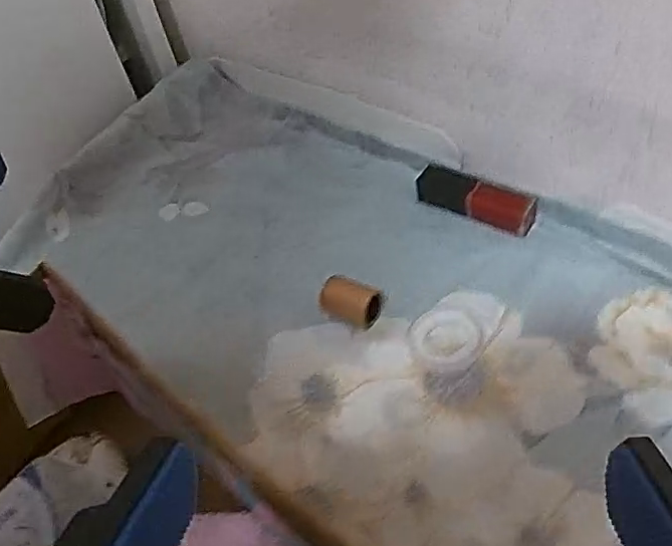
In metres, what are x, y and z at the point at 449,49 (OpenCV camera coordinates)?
(0.067, -0.136, 0.356)

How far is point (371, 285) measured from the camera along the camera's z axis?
38.6cm

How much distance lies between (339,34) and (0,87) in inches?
10.72

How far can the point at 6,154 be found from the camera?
45.6cm

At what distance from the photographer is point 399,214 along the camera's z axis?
421mm

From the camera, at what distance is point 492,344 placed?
34.0 cm

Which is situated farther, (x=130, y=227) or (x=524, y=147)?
(x=130, y=227)

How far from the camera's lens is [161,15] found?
1.809ft

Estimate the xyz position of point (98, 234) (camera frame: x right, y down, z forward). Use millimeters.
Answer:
(-193, -31, 476)

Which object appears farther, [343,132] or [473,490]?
[343,132]

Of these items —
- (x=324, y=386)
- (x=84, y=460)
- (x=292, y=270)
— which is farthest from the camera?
(x=292, y=270)

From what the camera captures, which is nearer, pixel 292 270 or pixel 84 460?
pixel 84 460

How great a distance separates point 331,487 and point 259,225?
0.671ft

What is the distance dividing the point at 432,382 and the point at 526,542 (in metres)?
0.103

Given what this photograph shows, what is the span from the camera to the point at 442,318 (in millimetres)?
358

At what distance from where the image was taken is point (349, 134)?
474 millimetres

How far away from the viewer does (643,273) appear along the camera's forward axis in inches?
13.59

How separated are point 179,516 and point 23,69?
457 mm

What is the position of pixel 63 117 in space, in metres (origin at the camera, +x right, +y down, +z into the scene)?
(-0.239, -0.134, 0.493)

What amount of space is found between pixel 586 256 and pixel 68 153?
1.414ft

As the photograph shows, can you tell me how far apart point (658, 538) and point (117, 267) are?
0.426m

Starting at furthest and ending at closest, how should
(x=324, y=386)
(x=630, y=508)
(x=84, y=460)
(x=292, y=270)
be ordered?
(x=292, y=270) → (x=324, y=386) → (x=84, y=460) → (x=630, y=508)

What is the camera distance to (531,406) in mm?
310
